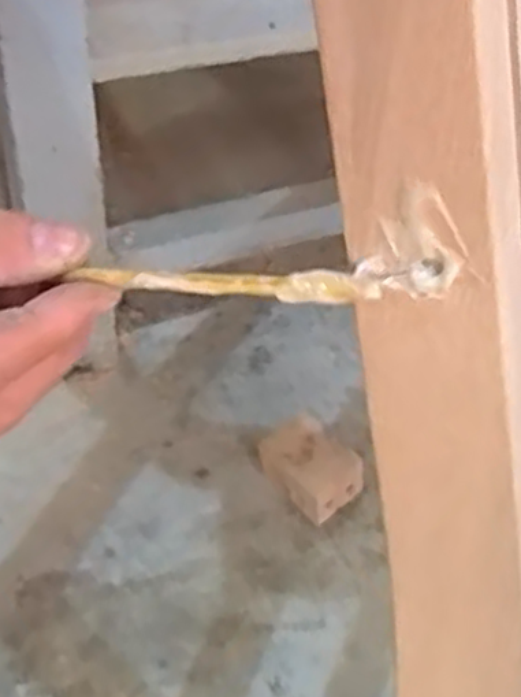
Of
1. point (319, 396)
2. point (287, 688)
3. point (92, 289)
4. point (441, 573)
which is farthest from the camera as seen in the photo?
point (319, 396)

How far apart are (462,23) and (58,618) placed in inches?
29.66

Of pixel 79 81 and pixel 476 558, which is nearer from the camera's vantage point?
pixel 476 558

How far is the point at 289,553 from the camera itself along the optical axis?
874mm

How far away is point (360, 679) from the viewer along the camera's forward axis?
0.785 meters

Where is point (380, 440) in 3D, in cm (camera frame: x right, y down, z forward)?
(3.3, 2.4, 25.1)

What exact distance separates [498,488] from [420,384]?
1.38 inches

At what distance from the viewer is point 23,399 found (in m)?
0.261

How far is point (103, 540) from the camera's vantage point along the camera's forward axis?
891 mm

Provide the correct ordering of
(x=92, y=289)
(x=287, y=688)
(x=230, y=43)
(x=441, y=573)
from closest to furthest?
(x=92, y=289)
(x=441, y=573)
(x=287, y=688)
(x=230, y=43)

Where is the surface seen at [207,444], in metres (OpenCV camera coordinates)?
(-0.050, 0.091, 0.967)

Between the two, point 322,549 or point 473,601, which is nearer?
point 473,601

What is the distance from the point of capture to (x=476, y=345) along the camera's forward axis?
0.712ft

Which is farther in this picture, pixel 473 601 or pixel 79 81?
pixel 79 81

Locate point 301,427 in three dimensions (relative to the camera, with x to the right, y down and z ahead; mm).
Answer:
(42, 73, 919)

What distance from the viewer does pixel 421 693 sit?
0.314 meters

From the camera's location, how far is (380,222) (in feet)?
0.682

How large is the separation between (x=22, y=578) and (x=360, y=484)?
0.995 ft

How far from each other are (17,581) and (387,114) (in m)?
0.750

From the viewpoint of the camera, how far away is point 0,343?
0.238 m

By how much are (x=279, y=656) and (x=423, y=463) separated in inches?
23.65

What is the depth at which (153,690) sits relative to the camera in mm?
793

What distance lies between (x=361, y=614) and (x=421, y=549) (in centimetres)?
57.7
